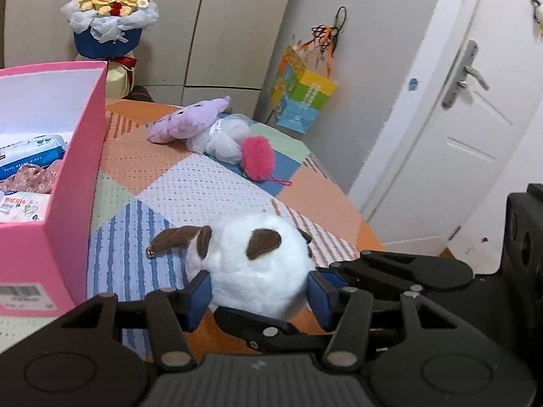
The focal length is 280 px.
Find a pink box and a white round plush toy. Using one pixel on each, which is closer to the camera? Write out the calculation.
Pink box: at (57, 97), depth: about 29.6 cm
White round plush toy: at (257, 261), depth: about 14.6 cm
Comparison: 14.6 < 29.6
Closer to the camera: white round plush toy
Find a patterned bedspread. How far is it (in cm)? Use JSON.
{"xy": [150, 188], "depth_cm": 31.4}
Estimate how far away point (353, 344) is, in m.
0.064
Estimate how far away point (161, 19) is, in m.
0.780
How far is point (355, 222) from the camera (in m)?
0.382
